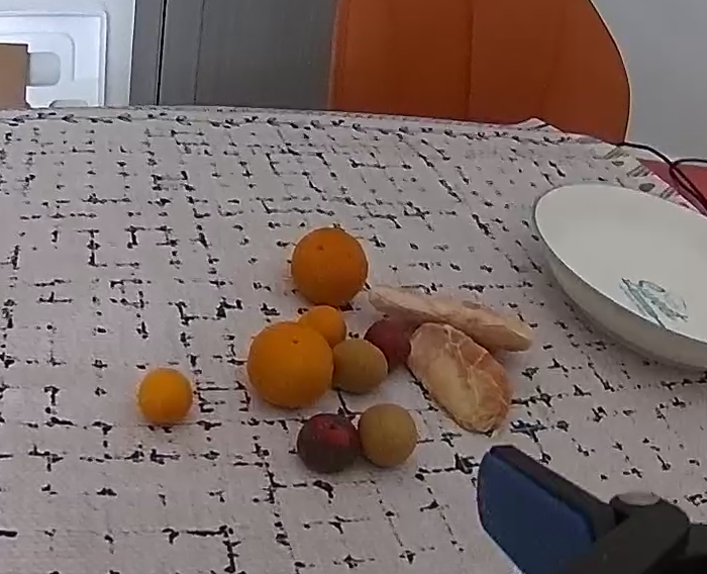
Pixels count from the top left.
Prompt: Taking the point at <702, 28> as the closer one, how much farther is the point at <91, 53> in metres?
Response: 0.471 m

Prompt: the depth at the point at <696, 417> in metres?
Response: 0.386 m

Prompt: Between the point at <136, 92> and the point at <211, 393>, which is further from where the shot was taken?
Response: The point at <136, 92>

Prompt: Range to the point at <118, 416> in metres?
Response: 0.309 m

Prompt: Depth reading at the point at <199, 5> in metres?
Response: 1.705 m

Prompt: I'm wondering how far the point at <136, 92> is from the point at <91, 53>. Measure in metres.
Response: 0.158 m

